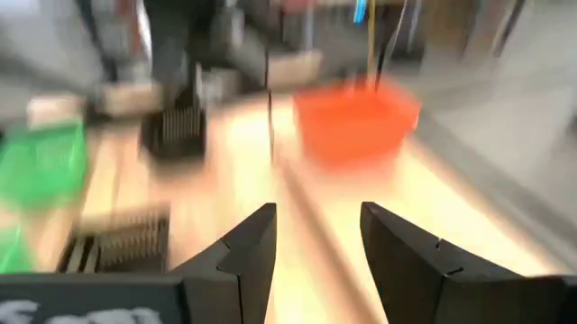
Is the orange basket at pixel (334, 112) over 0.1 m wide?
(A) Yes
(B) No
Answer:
A
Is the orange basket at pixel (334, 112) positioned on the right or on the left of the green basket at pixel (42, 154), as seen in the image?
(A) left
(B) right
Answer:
B
